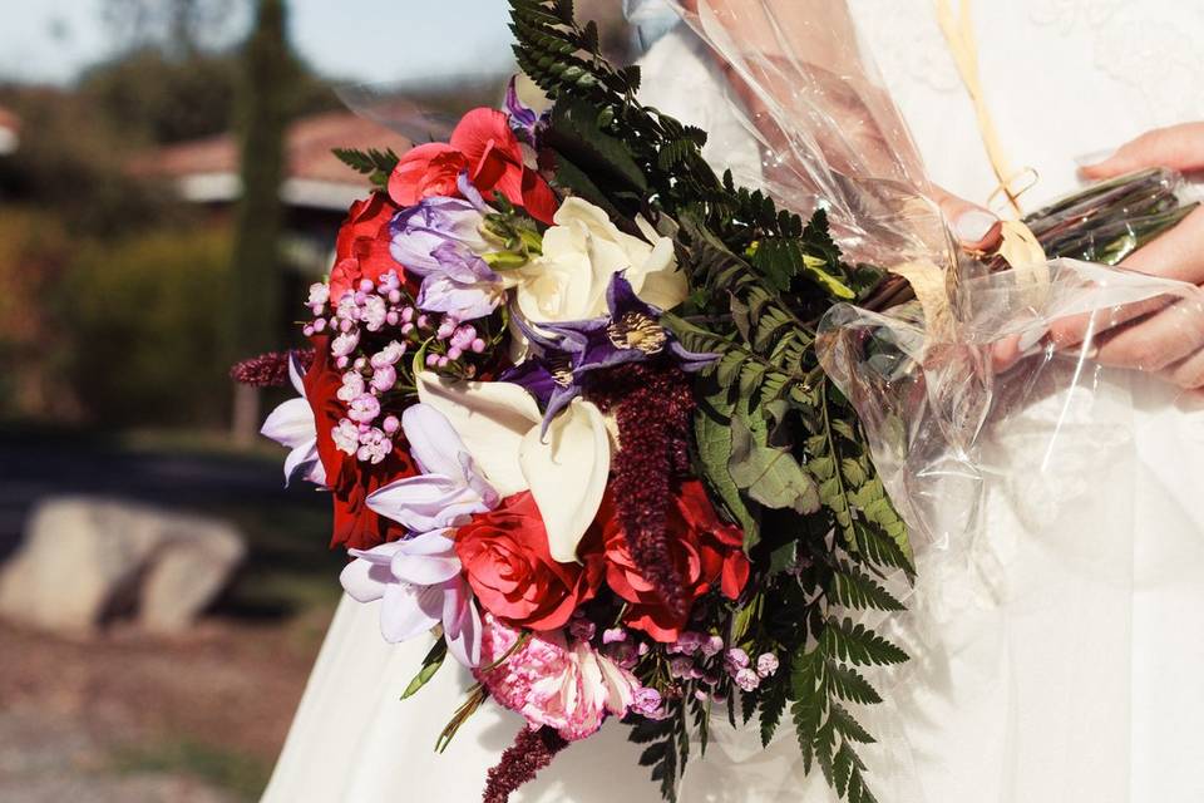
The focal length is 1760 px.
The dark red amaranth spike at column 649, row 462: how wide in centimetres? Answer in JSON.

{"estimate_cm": 2.6}

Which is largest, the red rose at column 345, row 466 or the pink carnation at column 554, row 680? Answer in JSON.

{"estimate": "red rose"}

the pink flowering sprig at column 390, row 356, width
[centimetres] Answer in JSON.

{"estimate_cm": 5.3}

